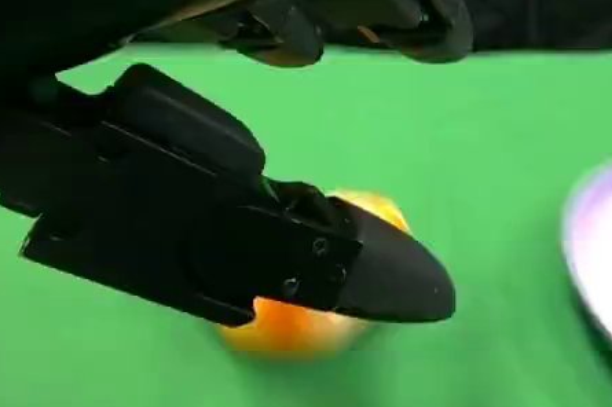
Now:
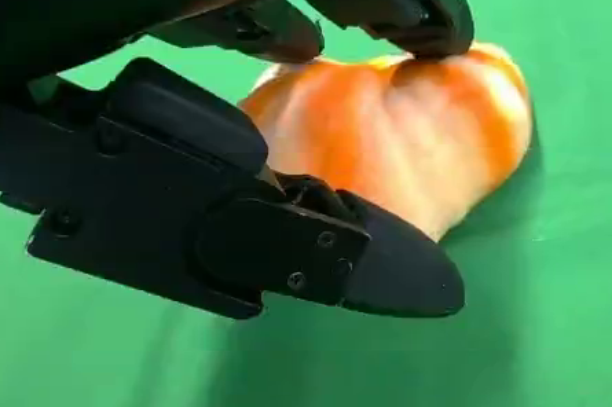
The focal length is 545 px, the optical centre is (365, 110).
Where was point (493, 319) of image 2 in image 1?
[369, 391]
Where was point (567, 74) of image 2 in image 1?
[431, 227]
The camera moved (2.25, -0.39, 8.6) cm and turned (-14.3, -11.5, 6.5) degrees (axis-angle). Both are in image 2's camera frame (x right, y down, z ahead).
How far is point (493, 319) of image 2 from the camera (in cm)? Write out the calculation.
Match in image 1: (369, 391)
Lens distortion: small
Corrected for the turn = (369, 391) rotated by (14.3, 11.5, -6.5) degrees = (498, 232)
Disparity in y = 232 - 319 = -87 px
Pixels from centre = 232 - 110 = 122 px
Depth = (focal length * move down - pixels from centre * move ahead) / disparity = (545 * (-0.39) - 122 * 8.6) / (-87) = (-212.55 - 1049.2) / (-87) = -1261.75 / (-87) = 14.5 cm
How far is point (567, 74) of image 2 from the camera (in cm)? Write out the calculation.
Match in image 1: (431, 227)
Lens distortion: small
Corrected for the turn = (431, 227) rotated by (14.3, 11.5, -6.5) degrees = (550, 76)
Disparity in x = 550 - 567 = -17 px
Pixels from centre = 550 - 365 = 185 px
Depth = (focal length * move right - pixels from centre * move ahead) / disparity = (545 * 2.25 - 185 * 8.6) / (-17) = (1226.25 - 1591) / (-17) = -364.75 / (-17) = 21.5 cm
